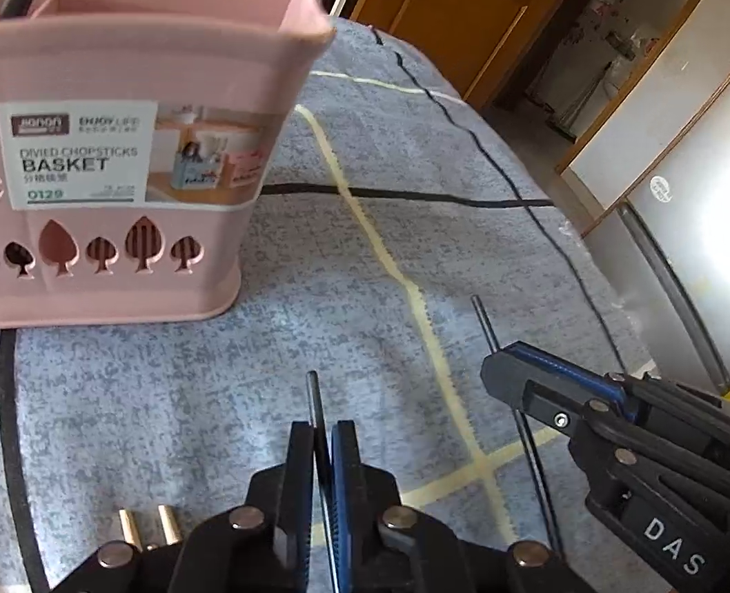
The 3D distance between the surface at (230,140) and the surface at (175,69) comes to 1.0 in.
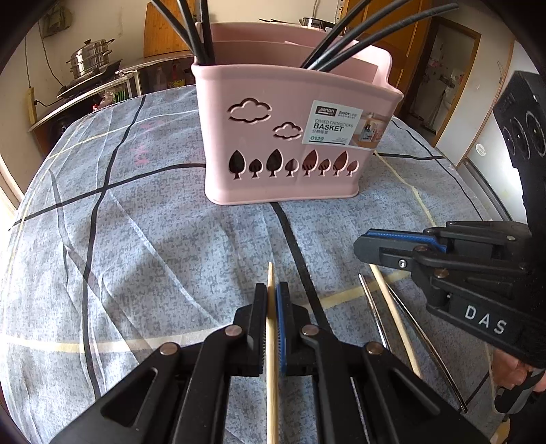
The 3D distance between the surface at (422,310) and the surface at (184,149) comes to 10.7 in.
